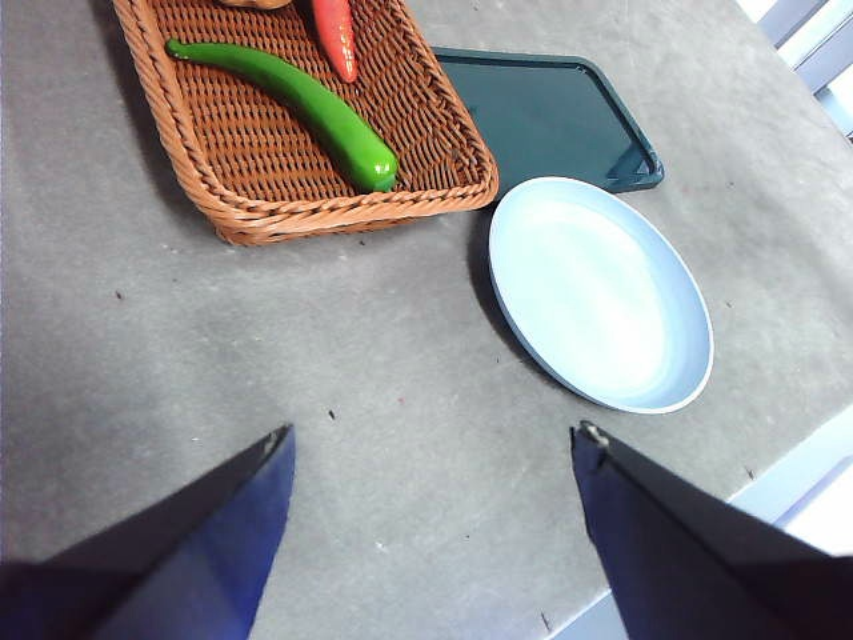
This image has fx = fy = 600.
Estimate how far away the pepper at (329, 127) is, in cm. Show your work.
Physical size ~ 14.4 cm
Endpoints: (209, 42), (395, 175)
Size in the image = sqrt((395 - 209)**2 + (175 - 42)**2) = 229 px
Distance from the camera = focal length * physical size / size in the image = 600 * 14.4 / 229 = 37.7 cm
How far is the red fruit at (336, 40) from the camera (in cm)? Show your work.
Physical size ~ 2.4 cm
Endpoints: (321, 42), (354, 38)
Size in the image = sqrt((354 - 321)**2 + (42 - 38)**2) = 33 px
Distance from the camera = focal length * physical size / size in the image = 600 * 2.4 / 33 = 43.6 cm
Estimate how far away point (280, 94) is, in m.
0.385
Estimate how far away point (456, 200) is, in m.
0.354
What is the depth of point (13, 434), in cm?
25.7
